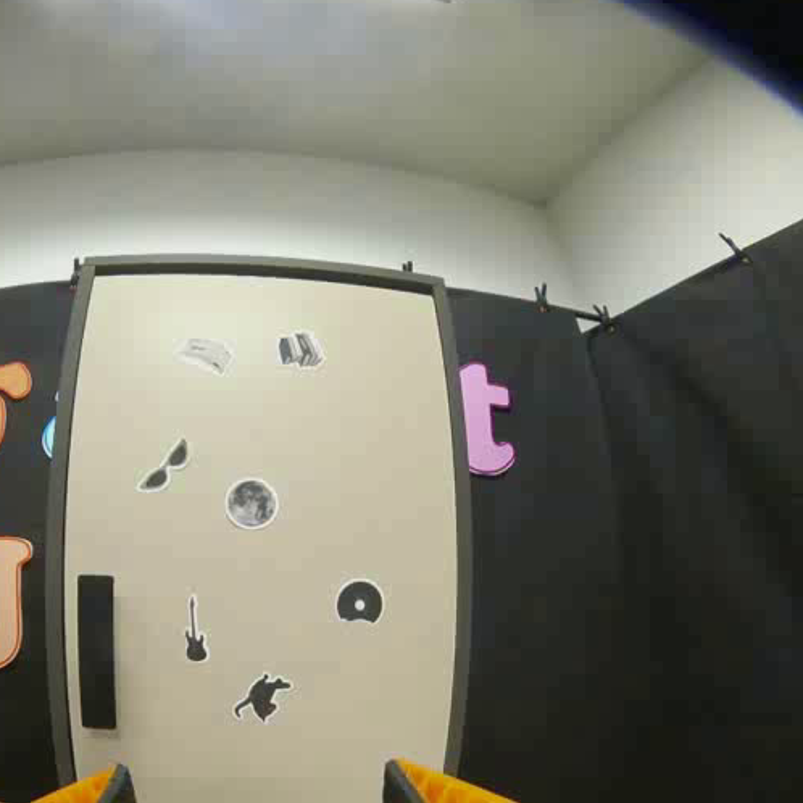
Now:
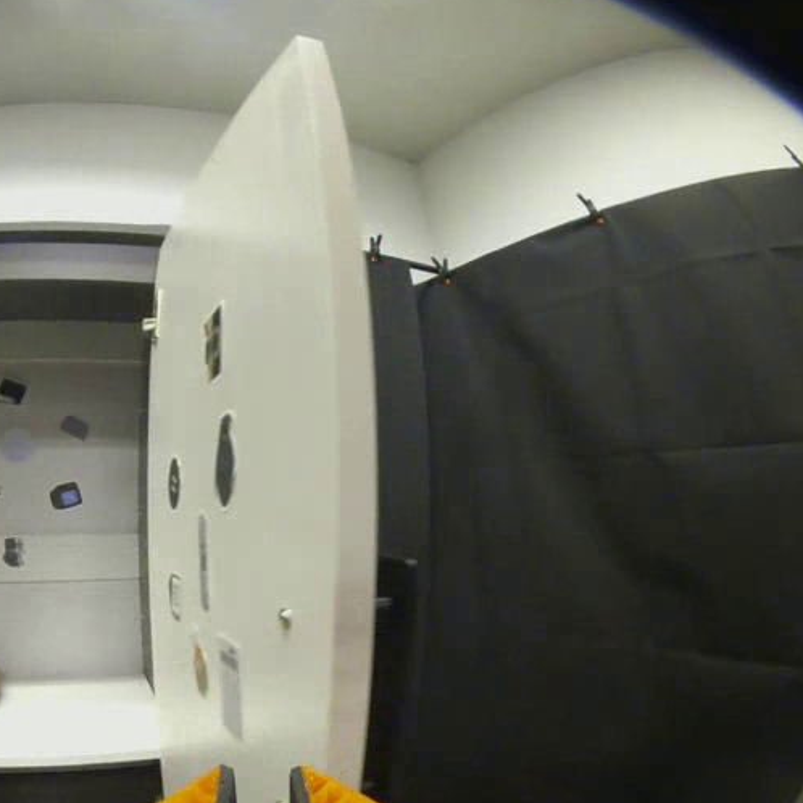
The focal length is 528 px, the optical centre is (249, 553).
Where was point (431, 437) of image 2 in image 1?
[618, 488]
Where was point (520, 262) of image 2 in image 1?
[677, 306]
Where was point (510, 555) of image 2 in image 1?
[697, 603]
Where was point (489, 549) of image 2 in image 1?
[677, 597]
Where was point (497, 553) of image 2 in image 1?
[685, 602]
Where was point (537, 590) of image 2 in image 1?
[721, 637]
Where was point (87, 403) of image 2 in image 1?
hidden
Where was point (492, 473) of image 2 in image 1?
[678, 522]
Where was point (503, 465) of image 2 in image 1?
[688, 513]
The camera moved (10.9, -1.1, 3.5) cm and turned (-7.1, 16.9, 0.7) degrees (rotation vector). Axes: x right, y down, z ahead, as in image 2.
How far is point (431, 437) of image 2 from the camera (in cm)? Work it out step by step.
Match in image 1: (618, 488)
Lens distortion: too large to triangulate
Estimated depth ~ 114.6 cm
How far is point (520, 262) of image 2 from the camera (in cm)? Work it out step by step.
Match in image 1: (677, 306)
Lens distortion: too large to triangulate
Estimated depth ~ 84.5 cm
